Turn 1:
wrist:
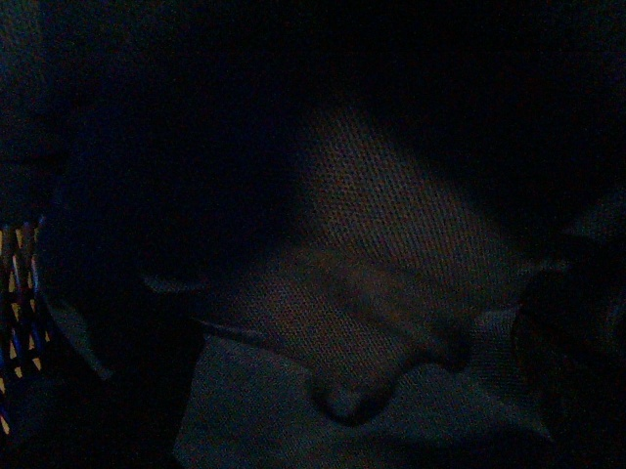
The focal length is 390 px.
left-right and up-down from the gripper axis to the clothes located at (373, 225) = 0 cm to the right, then 3 cm up.
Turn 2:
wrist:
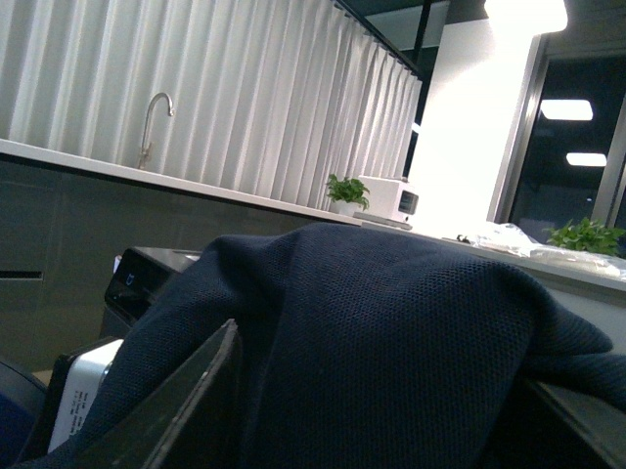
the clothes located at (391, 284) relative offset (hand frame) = 1 cm to the right, then 2 cm up, then 1 cm back.
